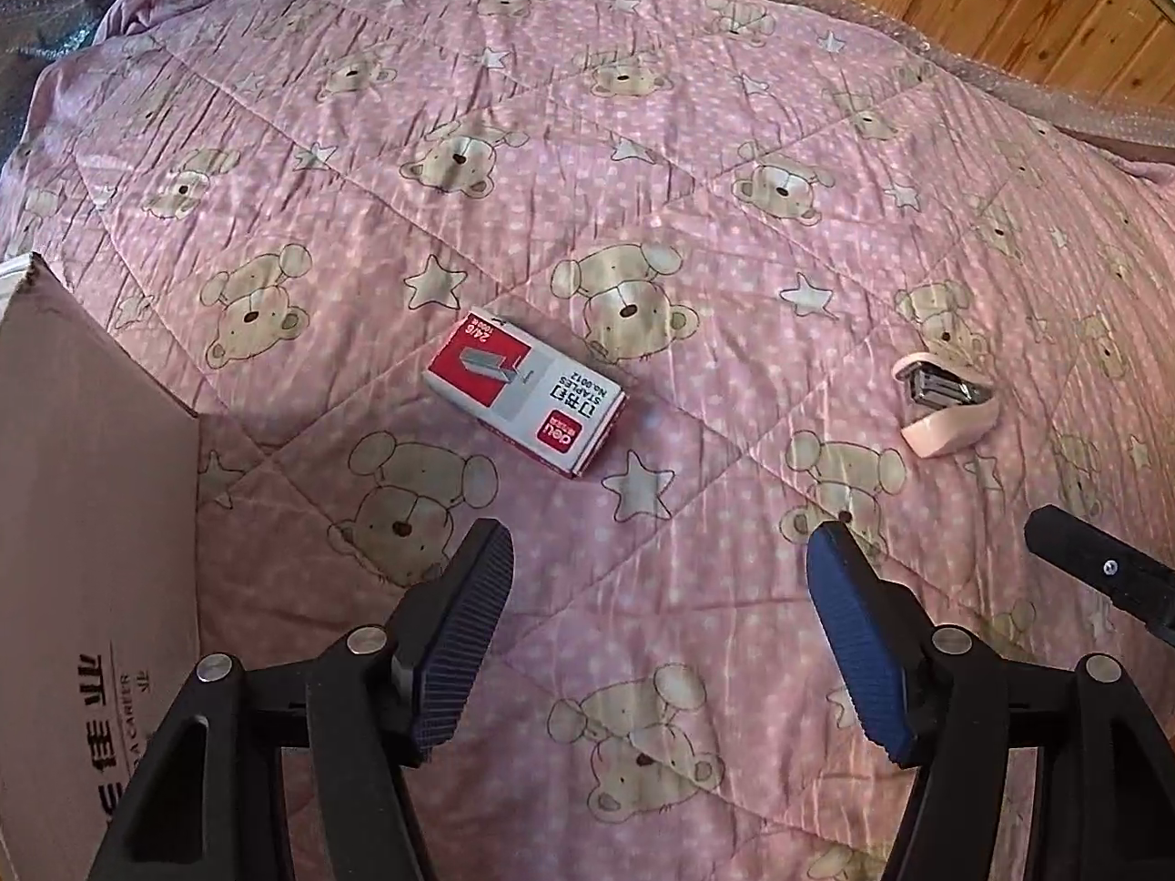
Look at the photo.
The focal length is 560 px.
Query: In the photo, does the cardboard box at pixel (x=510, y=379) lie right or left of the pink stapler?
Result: left
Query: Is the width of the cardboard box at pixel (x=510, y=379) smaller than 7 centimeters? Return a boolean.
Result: true
